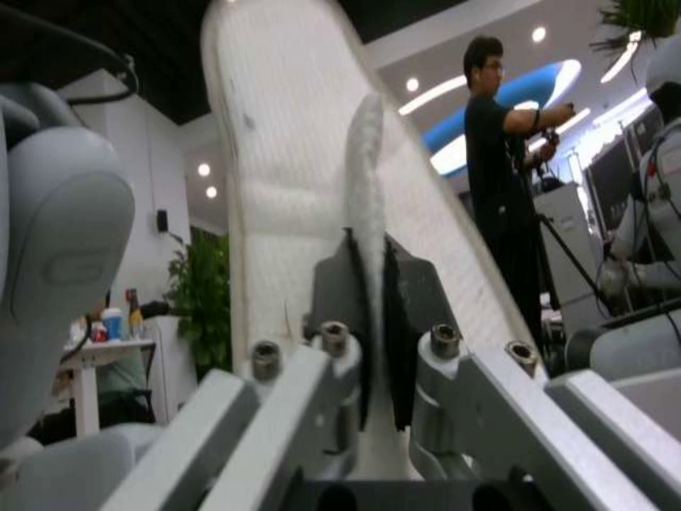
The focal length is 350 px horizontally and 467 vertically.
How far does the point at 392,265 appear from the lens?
0.387ft

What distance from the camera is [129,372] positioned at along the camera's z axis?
2054 millimetres

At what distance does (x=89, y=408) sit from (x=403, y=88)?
3.935m

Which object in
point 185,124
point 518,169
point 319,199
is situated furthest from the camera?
point 185,124

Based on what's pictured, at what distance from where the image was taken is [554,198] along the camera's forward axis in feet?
7.833

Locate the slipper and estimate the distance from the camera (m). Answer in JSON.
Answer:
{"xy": [284, 177], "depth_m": 0.166}

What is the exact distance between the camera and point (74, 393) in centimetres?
142.8

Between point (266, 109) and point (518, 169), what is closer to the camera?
point (266, 109)

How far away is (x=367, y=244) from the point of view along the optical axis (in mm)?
130

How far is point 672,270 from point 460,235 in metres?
1.456

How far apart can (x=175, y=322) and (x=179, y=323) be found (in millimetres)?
66

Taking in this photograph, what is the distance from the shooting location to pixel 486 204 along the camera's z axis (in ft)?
5.883

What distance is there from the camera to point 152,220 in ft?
12.120

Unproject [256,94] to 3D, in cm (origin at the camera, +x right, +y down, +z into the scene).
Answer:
(-4.5, -6.4, 18.1)

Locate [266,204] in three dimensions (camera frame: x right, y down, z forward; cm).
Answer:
(-3.5, -1.8, 16.2)

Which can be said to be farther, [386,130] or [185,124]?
[185,124]

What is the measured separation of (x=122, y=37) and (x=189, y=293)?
79.04 inches

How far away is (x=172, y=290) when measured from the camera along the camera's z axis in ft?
11.087
